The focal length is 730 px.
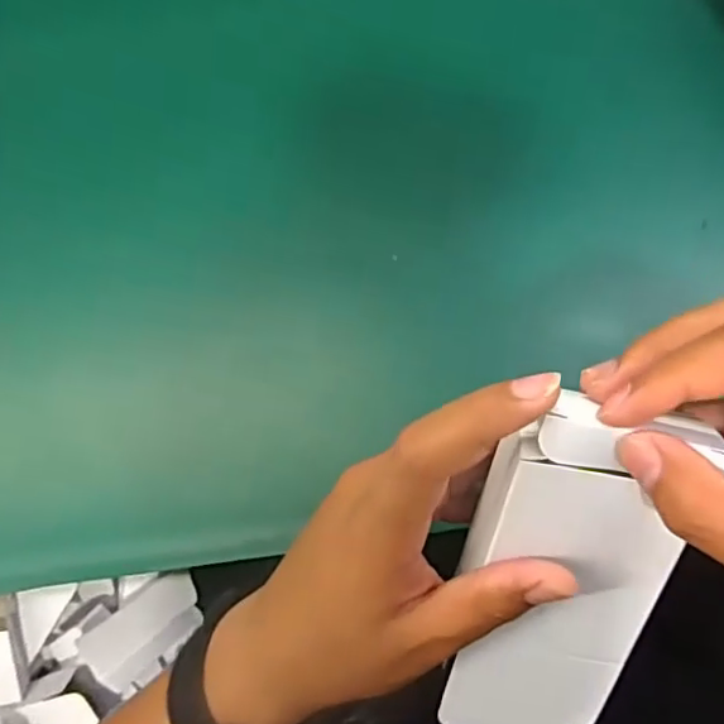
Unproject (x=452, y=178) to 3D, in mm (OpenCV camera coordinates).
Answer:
(57, -108, 436)

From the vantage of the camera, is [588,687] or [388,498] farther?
[588,687]

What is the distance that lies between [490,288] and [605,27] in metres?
0.16

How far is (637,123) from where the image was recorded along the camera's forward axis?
392mm

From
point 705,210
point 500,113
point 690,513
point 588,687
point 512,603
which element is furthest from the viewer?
point 500,113

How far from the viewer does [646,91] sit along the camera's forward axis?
1.276ft

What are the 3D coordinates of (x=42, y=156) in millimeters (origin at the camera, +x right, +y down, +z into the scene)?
(-173, -114, 452)

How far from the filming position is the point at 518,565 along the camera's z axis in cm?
22.5

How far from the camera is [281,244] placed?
0.45 metres

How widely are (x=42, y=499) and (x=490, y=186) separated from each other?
0.995ft

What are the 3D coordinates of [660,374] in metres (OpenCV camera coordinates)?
(0.085, 0.004, 0.197)

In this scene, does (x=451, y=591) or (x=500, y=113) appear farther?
(x=500, y=113)

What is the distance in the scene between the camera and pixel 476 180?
0.43m

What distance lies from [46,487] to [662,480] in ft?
1.12

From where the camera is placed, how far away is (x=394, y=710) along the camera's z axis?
0.33m

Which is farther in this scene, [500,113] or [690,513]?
[500,113]

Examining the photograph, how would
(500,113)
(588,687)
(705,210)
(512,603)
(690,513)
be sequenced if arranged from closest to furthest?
(690,513) < (512,603) < (588,687) < (705,210) < (500,113)

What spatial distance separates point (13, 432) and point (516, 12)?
0.36 meters

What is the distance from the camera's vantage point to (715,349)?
190mm

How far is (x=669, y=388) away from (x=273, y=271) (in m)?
0.29

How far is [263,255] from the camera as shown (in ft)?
1.47

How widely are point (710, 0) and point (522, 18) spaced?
0.333 feet

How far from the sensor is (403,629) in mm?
242
